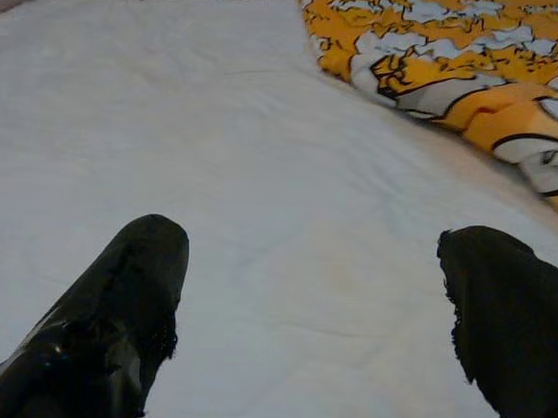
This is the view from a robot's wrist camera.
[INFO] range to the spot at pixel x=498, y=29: 86.2 cm.
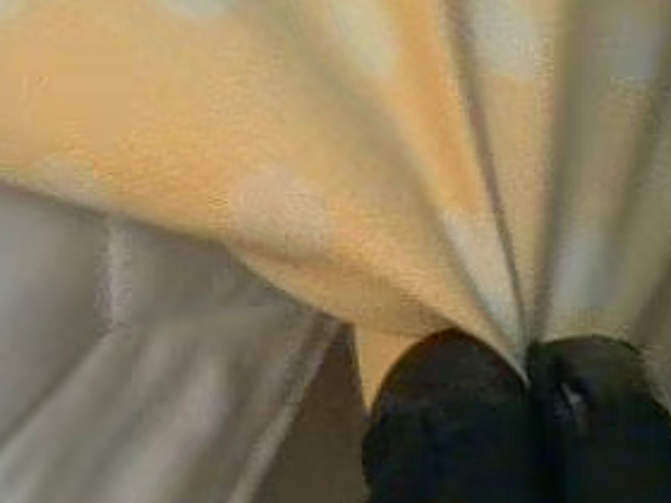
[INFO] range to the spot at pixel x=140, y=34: 9.5 cm.
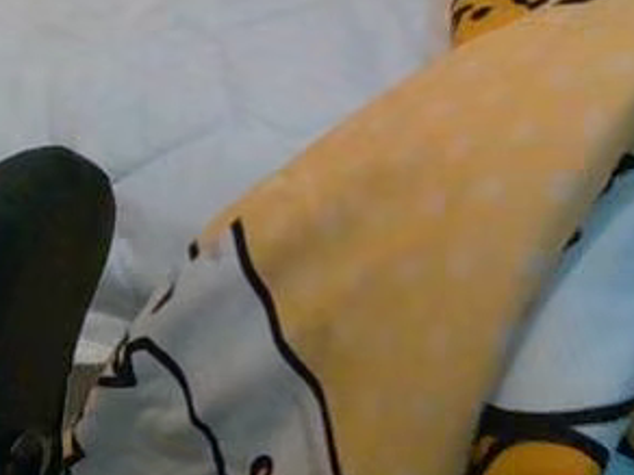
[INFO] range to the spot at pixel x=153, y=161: 48.2 cm.
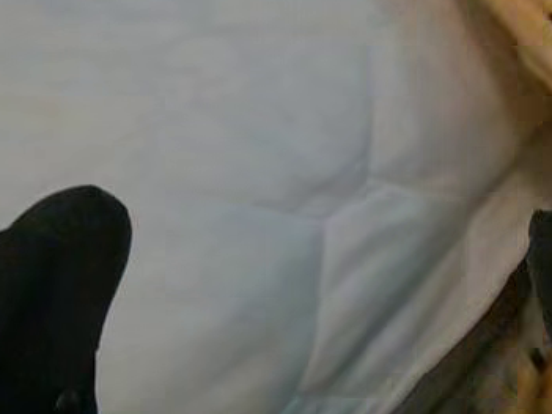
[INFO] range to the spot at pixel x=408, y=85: 34.9 cm.
